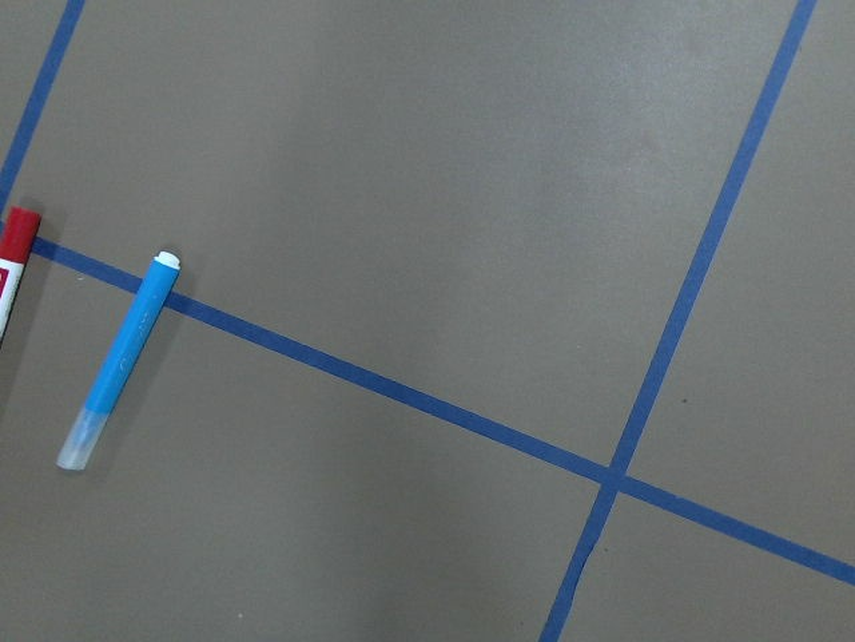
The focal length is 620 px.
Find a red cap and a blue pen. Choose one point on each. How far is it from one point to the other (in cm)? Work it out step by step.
Red cap: at (22, 224), depth ~ 35.1 cm
Blue pen: at (158, 281), depth ~ 34.8 cm
Gap across the image ~ 8.6 cm
Depth gap = 35.1 - 34.8 = 0.3 cm
Straight-line distance = sqrt(gap across the image**2 + depth gap**2) = sqrt(8.6**2 + 0.3**2) = 8.6 cm
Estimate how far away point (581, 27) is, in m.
0.358
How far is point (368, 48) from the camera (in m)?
0.360
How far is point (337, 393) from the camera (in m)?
0.356
